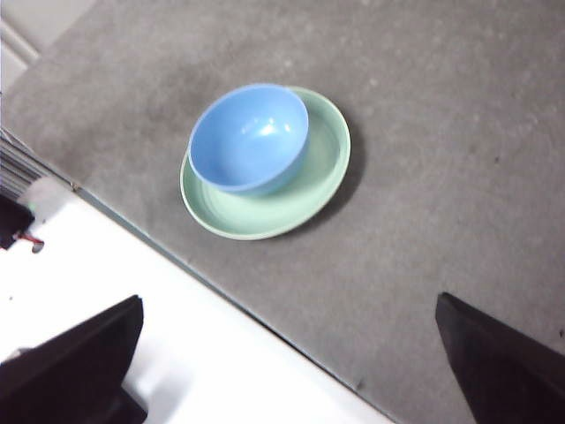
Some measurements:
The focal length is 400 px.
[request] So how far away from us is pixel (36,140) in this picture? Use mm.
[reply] 603
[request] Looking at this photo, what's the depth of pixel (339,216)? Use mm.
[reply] 406
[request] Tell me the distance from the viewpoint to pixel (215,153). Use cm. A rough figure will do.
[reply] 45
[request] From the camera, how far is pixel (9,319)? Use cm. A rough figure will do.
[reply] 47
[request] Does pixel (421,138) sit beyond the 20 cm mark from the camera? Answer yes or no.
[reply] Yes.
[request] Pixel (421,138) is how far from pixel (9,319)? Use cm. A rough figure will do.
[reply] 51
